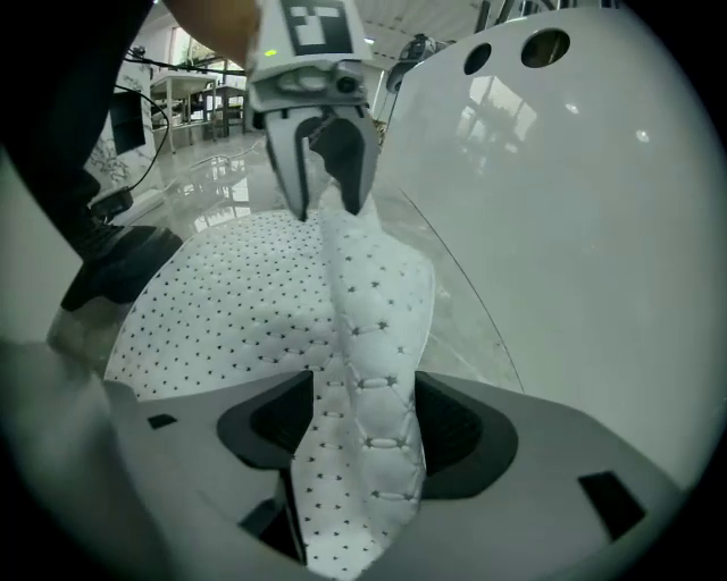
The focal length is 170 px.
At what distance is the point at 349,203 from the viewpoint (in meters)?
0.17

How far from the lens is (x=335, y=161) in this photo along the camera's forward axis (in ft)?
0.53

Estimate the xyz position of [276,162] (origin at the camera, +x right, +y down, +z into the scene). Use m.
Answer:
(-0.068, -0.102, 0.111)

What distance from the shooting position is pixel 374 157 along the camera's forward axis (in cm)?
14.7

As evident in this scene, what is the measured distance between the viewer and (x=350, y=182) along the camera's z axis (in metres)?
0.16

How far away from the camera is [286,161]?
0.11 m

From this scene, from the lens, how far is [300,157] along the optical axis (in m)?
0.12

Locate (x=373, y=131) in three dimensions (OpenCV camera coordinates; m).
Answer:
(0.012, -0.156, 0.133)

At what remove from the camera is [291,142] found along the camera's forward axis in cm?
10.7

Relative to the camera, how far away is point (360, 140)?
0.13 metres

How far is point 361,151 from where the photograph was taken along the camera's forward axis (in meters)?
0.14
